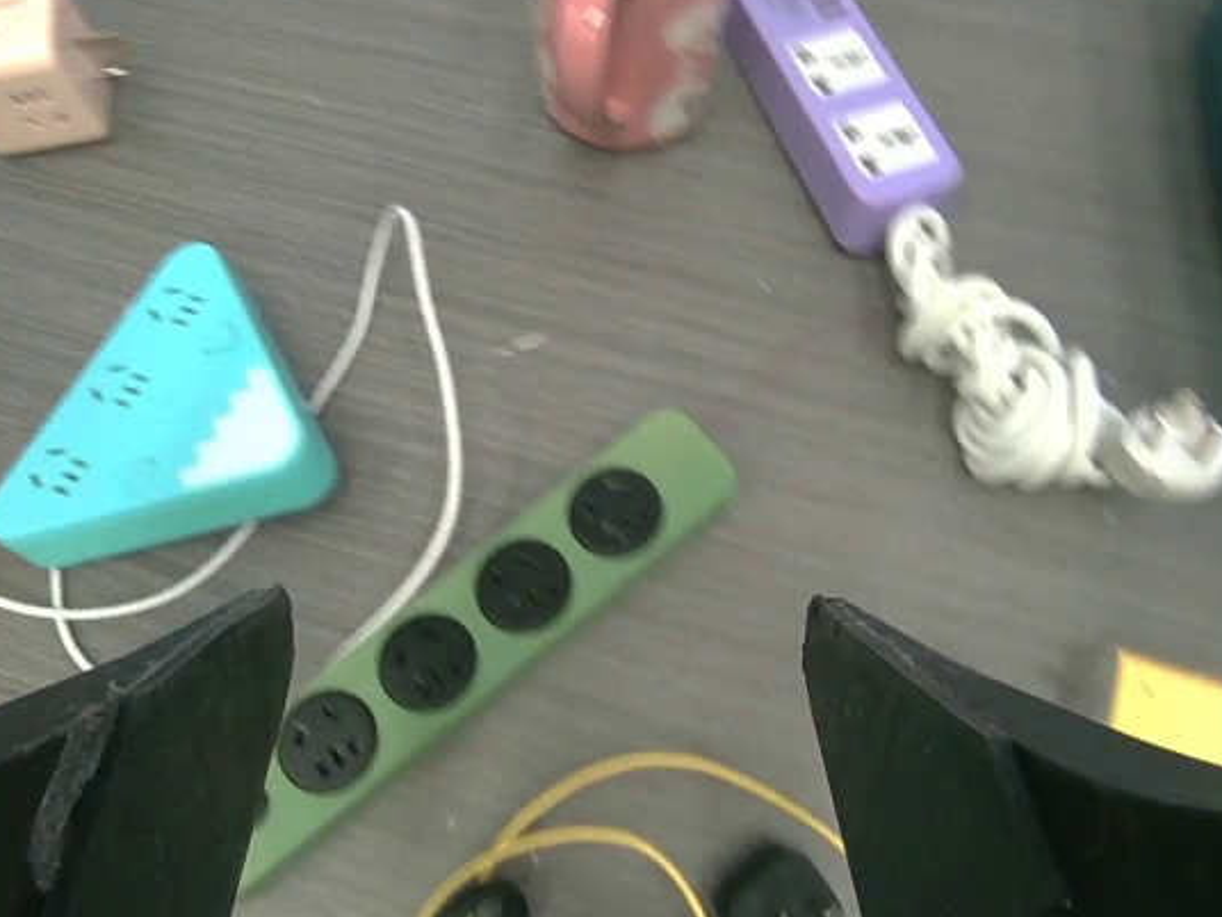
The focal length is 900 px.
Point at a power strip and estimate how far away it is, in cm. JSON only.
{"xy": [482, 623], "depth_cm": 32.9}
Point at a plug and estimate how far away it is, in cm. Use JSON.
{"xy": [776, 904], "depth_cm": 29.6}
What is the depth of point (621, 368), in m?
0.393
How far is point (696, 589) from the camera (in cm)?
35.9
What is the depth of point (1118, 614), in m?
0.347
